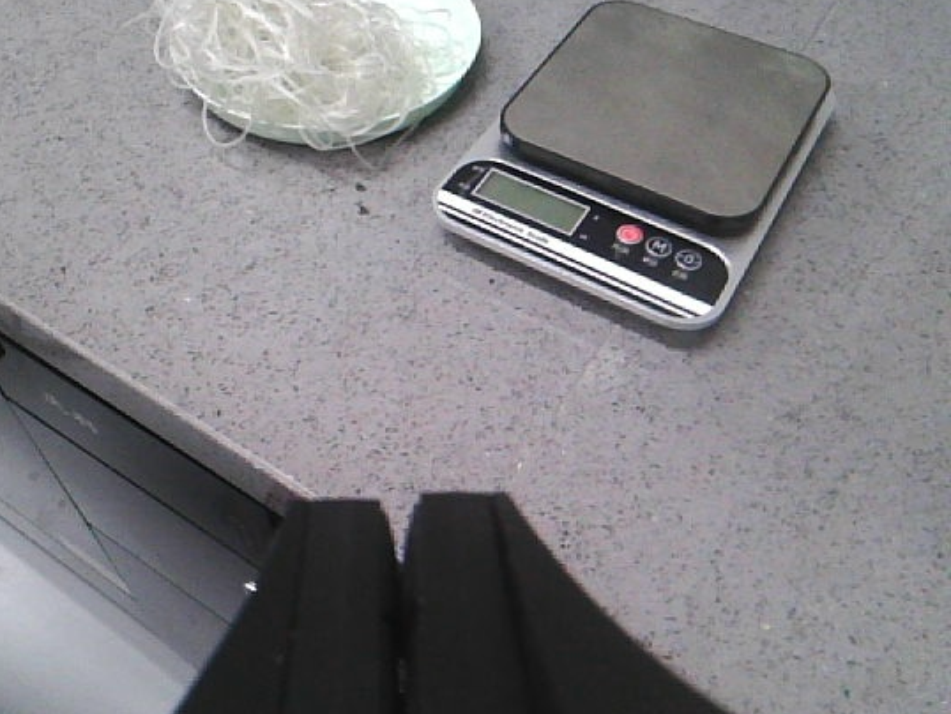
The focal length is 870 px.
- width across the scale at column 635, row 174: 5.6 inches
